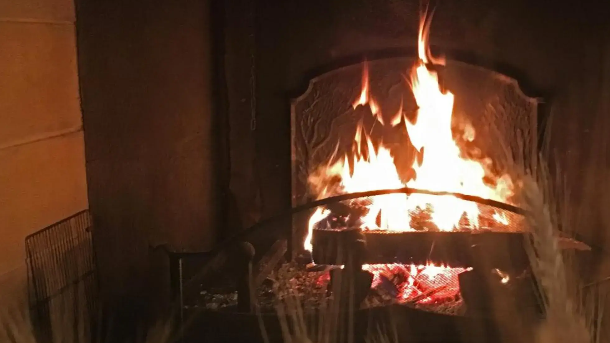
The estimated length of the burning log is 0.44 metres.
From the viewpoint of this photo, the burning log is 2.07 metres away.
In this image, the depth of the metal fire grate located at (62, 273) is roughly 2.04 metres.
